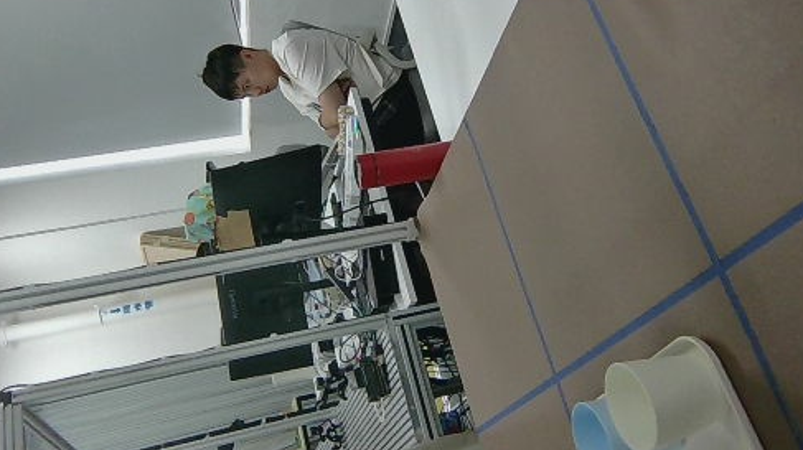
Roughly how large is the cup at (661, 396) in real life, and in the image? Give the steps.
Actual size ≈ 9.8 cm
Endpoints: (610, 416), (715, 377)
Apparent size = √((715 - 610)² + (416 - 377)²) = 112 px
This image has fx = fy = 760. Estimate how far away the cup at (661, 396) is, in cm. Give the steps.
Depth = focal length · actual size / apparent size = 760 · 9.8 / 112 = 66.5 cm
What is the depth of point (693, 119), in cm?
64.8
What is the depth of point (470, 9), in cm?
134.0
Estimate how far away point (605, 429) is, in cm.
70.1
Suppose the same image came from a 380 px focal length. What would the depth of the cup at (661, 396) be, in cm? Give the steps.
Depth = focal length · actual size / apparent size = 380 · 9.8 / 112 = 33.3 cm
